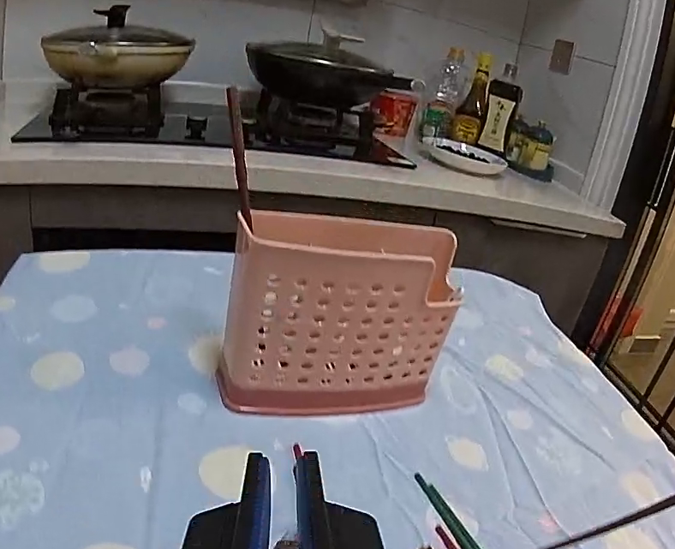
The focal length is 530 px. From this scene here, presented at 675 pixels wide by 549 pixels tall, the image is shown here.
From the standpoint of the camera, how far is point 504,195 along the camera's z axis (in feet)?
3.355

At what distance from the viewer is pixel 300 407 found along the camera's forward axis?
1.353 ft

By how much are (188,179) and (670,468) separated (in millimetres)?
761

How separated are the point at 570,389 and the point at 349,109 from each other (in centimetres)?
78.7

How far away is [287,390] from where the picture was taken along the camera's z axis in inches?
15.79

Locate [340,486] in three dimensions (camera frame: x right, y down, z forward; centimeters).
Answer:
(0.4, 14.9, 35.4)

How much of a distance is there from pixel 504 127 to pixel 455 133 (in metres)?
0.145

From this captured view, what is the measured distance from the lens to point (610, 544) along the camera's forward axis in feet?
1.132

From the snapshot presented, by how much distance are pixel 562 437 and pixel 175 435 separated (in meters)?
0.354

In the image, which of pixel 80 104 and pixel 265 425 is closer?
pixel 265 425

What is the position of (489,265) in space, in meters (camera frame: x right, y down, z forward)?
(0.317, -0.024, 1.073)

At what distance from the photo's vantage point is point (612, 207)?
1.176m

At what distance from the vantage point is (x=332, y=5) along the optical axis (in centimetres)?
127.5

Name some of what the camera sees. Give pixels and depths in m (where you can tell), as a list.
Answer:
- dark brown chopstick (624, 522)
- black wok (325, 64): 0.968 m
- blue dotted tablecloth (76, 424): 0.339 m
- lidded pan (116, 53): 0.833 m
- pink perforated utensil holder (341, 322): 0.388 m

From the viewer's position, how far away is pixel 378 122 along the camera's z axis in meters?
1.321

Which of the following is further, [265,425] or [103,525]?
[265,425]

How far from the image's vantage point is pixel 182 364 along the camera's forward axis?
0.432 meters

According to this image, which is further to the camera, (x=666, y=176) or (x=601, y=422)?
(x=666, y=176)
